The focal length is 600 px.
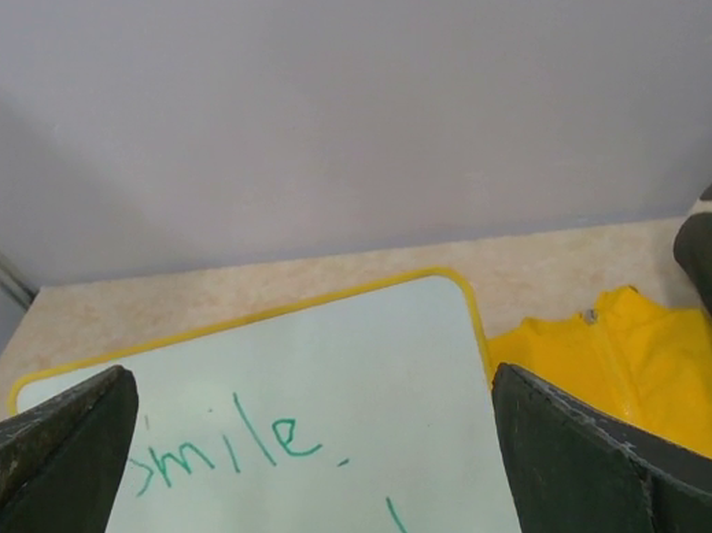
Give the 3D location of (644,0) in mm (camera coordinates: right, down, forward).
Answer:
(249, -230, 533)

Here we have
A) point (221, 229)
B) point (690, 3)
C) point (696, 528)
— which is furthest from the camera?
point (221, 229)

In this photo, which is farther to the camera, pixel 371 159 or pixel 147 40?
pixel 371 159

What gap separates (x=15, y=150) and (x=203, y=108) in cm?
27.5

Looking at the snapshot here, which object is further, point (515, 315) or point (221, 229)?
point (221, 229)

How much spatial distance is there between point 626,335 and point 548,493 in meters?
0.44

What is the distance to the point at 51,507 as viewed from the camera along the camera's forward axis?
9.5cm

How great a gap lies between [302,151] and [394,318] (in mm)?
358

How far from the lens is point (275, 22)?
58.7 centimetres

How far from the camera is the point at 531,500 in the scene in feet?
0.40

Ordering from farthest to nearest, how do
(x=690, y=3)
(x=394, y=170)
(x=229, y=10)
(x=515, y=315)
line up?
1. (x=394, y=170)
2. (x=515, y=315)
3. (x=229, y=10)
4. (x=690, y=3)

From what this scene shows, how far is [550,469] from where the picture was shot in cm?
11.1

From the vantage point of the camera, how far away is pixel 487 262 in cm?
71.3

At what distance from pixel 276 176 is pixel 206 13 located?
0.660 feet

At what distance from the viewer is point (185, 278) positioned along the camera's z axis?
85.2cm

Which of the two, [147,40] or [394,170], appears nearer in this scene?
[147,40]

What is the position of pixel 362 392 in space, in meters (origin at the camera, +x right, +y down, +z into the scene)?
(0.004, 0.086, 0.399)

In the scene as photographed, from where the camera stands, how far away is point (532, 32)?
56.4 centimetres

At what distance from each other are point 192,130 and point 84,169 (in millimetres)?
174

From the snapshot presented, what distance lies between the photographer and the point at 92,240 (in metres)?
0.85

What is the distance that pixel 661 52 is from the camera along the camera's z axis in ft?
1.85

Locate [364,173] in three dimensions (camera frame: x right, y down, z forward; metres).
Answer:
(0.009, -0.109, 0.705)

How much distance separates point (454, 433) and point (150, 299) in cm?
57.8
